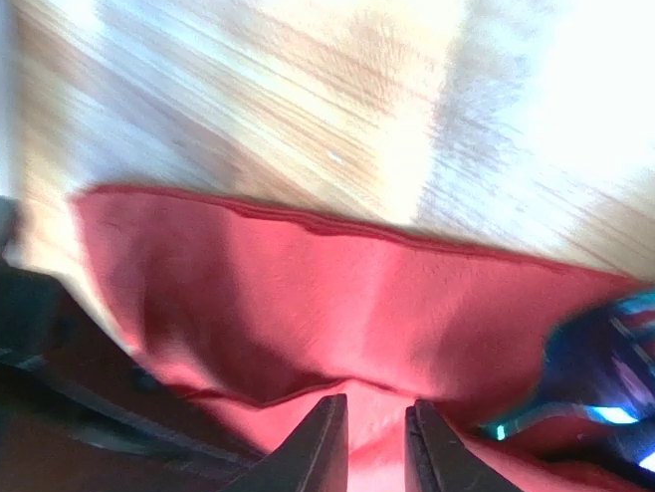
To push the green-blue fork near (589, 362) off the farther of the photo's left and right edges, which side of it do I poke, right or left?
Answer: right
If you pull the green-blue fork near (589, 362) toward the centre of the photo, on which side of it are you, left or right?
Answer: left
